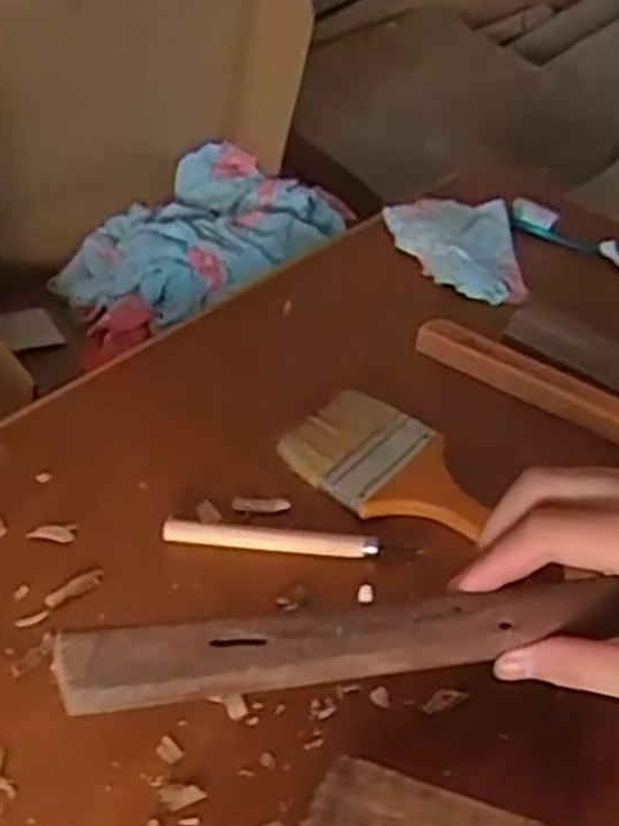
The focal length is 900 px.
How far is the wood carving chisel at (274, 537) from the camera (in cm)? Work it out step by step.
Opposite edges: (162, 530), (418, 553)
True size ≈ 12.9 cm
Apparent size = √((418 - 162)² + (553 - 530)²) = 257 px
Depth = focal length · true size / apparent size = 900 · 12.9 / 257 = 45.2 cm
